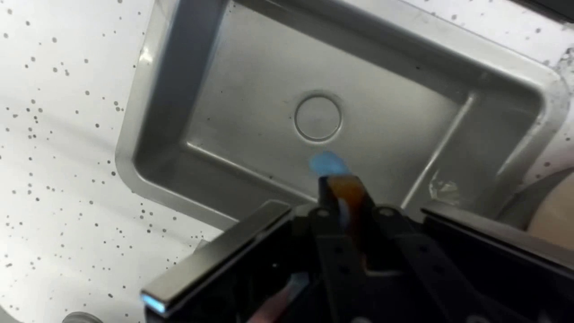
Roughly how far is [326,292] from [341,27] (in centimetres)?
21.6

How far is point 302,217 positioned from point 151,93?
0.152 m

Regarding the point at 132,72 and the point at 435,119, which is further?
the point at 435,119

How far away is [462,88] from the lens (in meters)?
0.254

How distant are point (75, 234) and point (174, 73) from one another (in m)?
0.157

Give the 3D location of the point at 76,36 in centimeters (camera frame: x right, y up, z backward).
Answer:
(-13.6, 8.2, -21.4)

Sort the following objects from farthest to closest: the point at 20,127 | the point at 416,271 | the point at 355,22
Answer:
1. the point at 20,127
2. the point at 355,22
3. the point at 416,271

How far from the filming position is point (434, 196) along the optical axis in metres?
0.262

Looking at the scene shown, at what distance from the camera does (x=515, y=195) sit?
0.213m

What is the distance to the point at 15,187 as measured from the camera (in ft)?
0.850

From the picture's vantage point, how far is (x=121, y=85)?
22.2 cm

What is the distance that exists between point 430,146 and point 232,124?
0.171 meters

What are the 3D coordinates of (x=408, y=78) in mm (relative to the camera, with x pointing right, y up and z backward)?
(98, 66, -262)

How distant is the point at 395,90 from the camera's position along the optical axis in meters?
0.267

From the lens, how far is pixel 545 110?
0.632 feet

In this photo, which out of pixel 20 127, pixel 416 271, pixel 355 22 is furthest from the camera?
pixel 20 127

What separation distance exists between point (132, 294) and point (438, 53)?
0.299 metres

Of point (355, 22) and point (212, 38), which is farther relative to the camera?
point (212, 38)

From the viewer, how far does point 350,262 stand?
3.55 inches

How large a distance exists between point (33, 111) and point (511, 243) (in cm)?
29.0

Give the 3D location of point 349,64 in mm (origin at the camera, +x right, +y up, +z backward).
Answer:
(51, 78, -265)

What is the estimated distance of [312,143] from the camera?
0.948 ft
